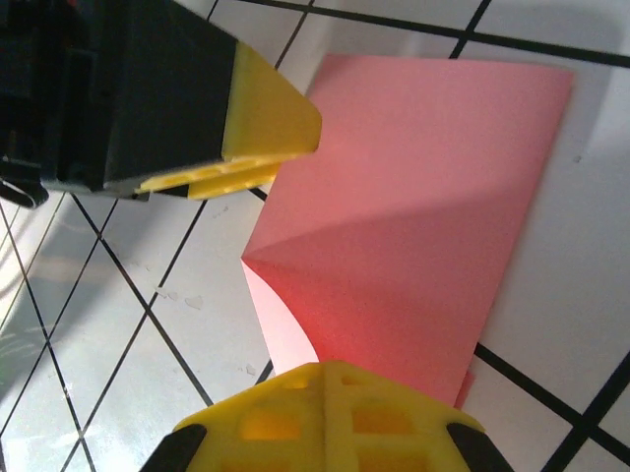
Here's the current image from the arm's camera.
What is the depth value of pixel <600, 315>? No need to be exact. 109 mm
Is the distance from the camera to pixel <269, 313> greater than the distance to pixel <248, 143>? yep
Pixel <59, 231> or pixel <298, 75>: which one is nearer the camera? pixel <298, 75>
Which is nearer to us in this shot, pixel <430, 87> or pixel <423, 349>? pixel <423, 349>
